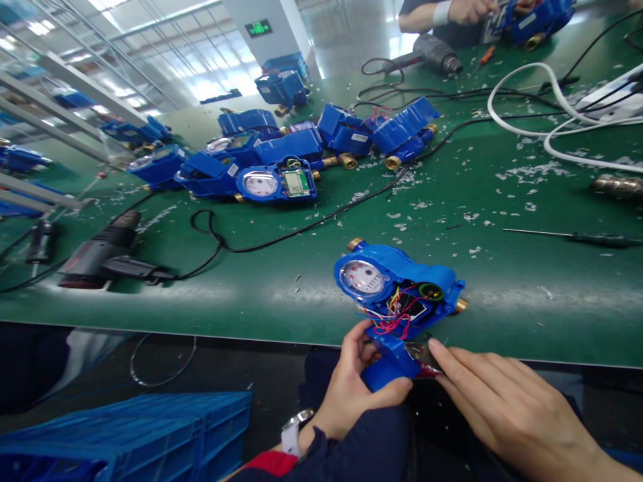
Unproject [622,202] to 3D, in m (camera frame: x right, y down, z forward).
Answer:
(0.460, -0.080, 0.245)

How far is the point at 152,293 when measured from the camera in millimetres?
486

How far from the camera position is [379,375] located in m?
0.212

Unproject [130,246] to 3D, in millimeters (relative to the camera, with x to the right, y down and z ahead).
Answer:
(-443, 18, 583)

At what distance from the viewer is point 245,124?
23.63 inches

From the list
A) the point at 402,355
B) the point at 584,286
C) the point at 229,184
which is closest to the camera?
the point at 402,355

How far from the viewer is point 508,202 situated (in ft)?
1.016

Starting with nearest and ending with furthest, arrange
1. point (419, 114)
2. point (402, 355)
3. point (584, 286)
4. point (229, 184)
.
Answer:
point (402, 355) → point (584, 286) → point (419, 114) → point (229, 184)

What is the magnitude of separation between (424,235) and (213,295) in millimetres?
411

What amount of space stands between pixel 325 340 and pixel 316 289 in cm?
9.9

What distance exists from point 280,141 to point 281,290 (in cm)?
39.6

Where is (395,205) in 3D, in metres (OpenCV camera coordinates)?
(0.145, -0.093, 0.391)

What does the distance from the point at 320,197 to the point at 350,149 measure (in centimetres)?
15.4

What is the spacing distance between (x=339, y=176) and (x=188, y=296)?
45.7 cm

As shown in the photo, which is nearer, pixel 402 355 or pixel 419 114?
pixel 402 355

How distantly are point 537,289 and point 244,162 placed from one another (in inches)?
24.71

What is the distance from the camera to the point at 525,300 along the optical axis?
9.15 inches

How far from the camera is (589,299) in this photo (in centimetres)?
20.7

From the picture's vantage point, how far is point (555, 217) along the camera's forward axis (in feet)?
0.886

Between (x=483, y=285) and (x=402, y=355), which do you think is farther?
(x=483, y=285)

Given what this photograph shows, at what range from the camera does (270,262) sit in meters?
0.425

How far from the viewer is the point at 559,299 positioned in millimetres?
218
